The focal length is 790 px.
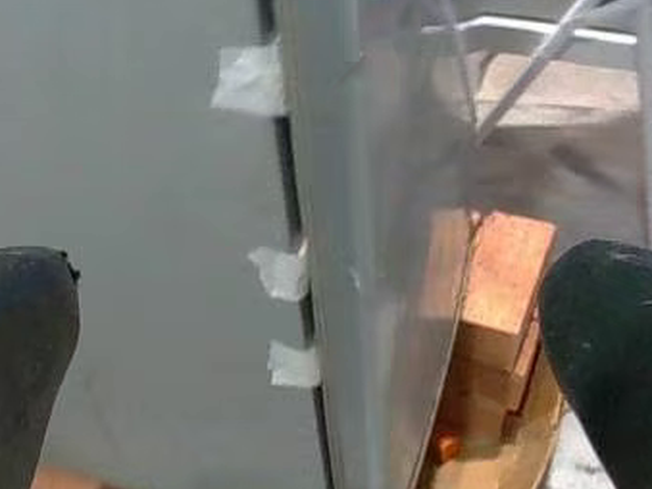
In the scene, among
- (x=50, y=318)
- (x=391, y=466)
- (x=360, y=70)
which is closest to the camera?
(x=50, y=318)

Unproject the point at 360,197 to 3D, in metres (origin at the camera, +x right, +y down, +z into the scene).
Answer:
(0.018, -0.025, 0.420)

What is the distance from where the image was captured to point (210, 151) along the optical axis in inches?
16.16

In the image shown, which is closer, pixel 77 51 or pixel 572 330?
pixel 572 330

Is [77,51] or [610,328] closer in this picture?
[610,328]

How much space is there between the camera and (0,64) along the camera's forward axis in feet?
1.378

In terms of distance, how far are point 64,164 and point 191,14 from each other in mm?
148

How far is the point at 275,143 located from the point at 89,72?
0.351 feet

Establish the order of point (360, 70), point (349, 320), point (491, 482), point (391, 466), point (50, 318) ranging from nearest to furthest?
point (50, 318) < point (360, 70) < point (349, 320) < point (391, 466) < point (491, 482)

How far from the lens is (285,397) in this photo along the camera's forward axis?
539 millimetres

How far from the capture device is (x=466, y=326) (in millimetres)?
906

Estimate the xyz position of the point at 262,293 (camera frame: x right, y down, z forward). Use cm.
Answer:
(-3.9, 3.0, 47.3)

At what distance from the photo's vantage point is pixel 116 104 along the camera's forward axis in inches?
16.20

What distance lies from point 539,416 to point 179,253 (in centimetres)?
64.6

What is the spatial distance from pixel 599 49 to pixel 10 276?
3.270ft

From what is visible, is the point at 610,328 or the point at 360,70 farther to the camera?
the point at 360,70

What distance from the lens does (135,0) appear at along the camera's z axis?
1.194ft

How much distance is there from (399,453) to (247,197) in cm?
29.5

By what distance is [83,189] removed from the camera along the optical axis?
0.465m

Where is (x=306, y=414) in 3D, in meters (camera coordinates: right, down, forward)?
(-0.014, 0.119, 0.545)

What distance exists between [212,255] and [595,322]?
38.2 cm

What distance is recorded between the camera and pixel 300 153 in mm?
399

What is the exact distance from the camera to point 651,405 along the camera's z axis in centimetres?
7.9
